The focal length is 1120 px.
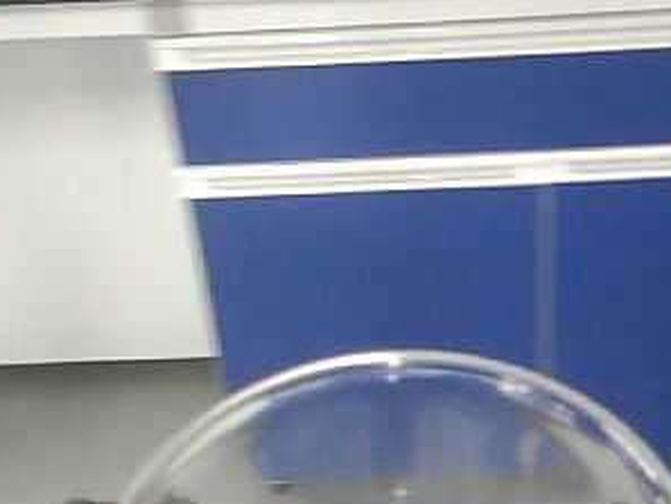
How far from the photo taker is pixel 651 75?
1.12 m

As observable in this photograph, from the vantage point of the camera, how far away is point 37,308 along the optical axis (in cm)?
174.0

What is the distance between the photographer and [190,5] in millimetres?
1099

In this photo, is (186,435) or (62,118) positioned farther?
(62,118)

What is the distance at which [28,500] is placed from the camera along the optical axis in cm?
157.2

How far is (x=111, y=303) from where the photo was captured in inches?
67.98

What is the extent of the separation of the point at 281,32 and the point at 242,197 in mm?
194

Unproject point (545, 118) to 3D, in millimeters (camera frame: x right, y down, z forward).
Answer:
(219, -139, 1152)

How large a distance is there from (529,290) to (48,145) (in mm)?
721

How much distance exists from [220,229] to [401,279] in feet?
0.69

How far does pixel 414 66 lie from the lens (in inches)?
44.40

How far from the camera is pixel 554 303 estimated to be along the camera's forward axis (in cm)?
127.5

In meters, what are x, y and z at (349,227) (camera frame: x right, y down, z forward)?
(0.016, -0.027, 1.231)

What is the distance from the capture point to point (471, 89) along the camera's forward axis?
113.8cm

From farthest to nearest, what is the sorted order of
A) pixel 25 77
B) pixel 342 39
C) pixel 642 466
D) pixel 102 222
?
pixel 102 222 → pixel 25 77 → pixel 342 39 → pixel 642 466

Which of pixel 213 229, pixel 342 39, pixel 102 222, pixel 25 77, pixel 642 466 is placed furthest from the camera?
pixel 102 222

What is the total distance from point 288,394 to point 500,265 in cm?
115.4

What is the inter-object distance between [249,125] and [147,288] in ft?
1.97

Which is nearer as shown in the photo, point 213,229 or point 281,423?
point 281,423

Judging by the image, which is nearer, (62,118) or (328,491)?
(328,491)

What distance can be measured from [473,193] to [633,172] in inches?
6.80

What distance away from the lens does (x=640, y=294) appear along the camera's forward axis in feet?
4.14

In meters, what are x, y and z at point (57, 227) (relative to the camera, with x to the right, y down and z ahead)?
(-0.401, -0.035, 1.657)
